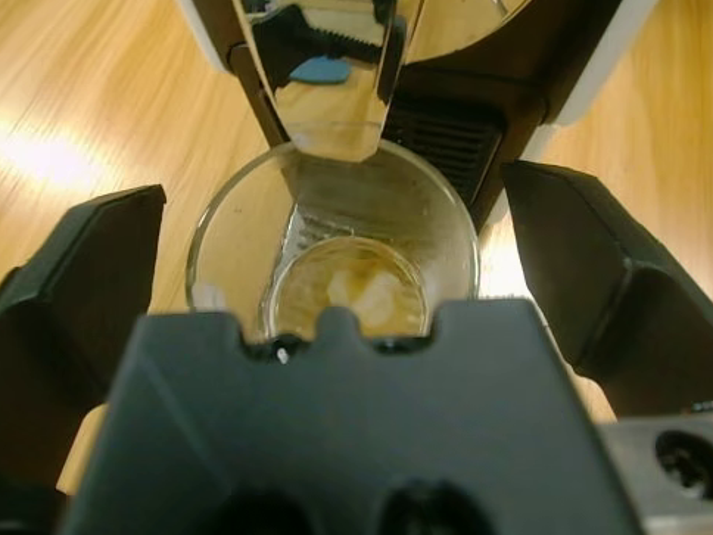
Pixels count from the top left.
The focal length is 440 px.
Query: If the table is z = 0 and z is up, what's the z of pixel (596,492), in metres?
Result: 0.160 m
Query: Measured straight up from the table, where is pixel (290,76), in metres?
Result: 0.153 m
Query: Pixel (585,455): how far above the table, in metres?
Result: 0.159 m
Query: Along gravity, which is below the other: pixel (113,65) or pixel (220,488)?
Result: pixel (113,65)
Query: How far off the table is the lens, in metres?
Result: 0.209 m
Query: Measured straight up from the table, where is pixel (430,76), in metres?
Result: 0.123 m
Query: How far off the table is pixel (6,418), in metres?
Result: 0.141 m
